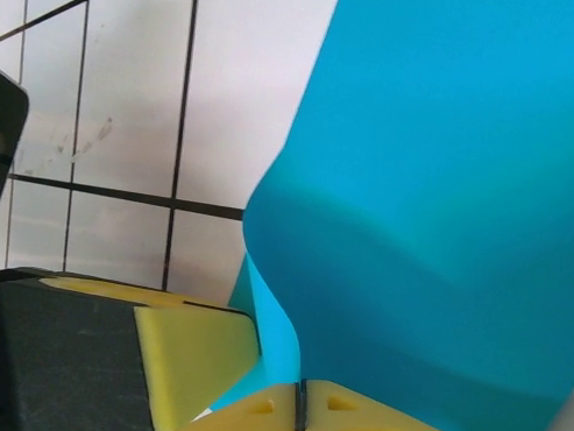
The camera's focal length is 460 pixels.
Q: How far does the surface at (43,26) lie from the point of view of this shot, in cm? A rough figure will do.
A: about 29 centimetres
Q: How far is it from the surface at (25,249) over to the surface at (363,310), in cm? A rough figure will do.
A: about 26 centimetres
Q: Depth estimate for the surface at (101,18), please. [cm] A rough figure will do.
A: about 23 centimetres
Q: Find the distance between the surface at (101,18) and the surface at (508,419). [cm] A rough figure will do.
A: about 24 centimetres
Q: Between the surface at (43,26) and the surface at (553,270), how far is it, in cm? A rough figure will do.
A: about 31 centimetres
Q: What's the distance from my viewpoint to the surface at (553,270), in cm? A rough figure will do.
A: about 9 centimetres
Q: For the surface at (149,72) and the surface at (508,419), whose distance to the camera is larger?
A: the surface at (149,72)
